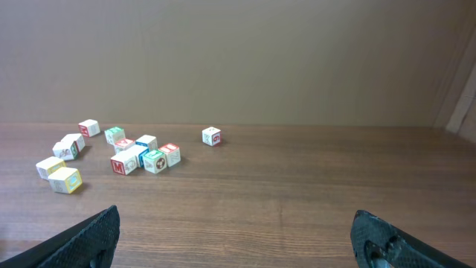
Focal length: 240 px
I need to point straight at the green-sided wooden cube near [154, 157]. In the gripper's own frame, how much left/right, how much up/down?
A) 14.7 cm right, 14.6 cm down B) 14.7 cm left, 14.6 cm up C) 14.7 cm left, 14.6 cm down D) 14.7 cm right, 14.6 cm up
C
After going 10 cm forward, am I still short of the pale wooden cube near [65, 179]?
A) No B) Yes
B
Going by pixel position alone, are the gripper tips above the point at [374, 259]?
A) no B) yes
B
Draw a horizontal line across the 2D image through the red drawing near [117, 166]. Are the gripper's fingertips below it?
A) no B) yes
B
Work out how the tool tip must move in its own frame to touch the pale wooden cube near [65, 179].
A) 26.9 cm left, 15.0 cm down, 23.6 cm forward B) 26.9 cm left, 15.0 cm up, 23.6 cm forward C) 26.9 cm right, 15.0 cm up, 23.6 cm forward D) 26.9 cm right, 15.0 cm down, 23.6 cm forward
A
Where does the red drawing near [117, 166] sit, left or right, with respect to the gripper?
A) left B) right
A
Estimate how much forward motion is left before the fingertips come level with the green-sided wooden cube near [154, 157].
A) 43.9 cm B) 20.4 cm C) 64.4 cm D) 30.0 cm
D
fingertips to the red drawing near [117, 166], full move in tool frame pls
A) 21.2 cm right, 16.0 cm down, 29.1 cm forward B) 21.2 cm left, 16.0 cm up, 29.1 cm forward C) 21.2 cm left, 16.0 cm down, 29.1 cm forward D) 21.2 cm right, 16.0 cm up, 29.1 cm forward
C
